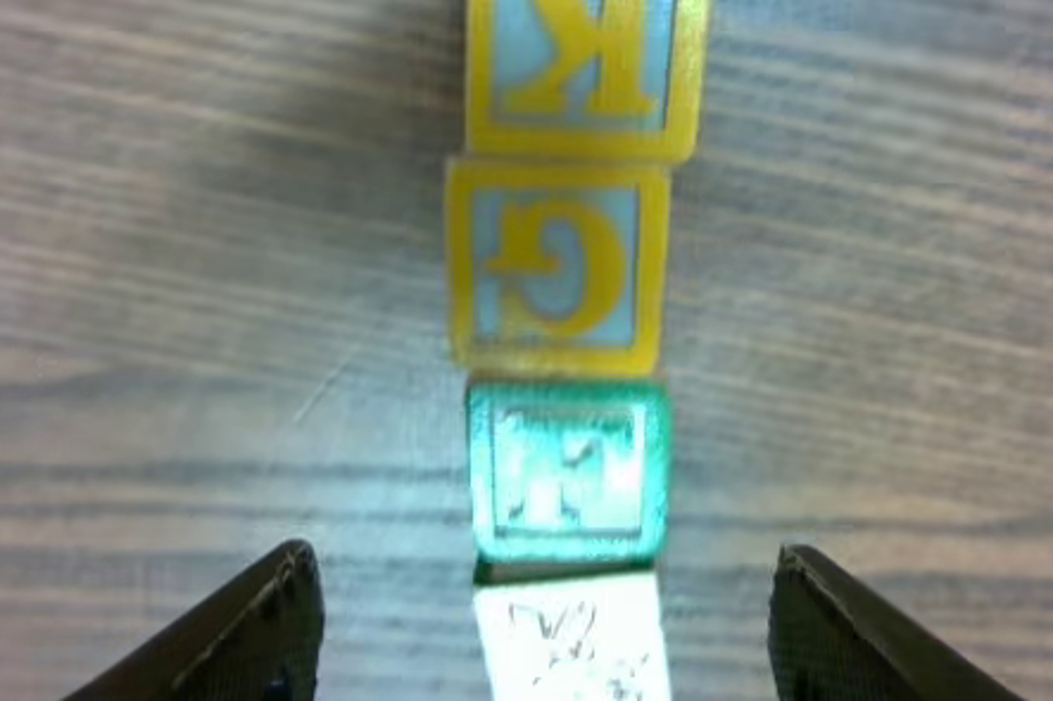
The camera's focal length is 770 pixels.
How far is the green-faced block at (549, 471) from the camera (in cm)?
11.3
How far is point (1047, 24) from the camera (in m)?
0.12
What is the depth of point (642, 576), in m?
0.12
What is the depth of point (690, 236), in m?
0.13
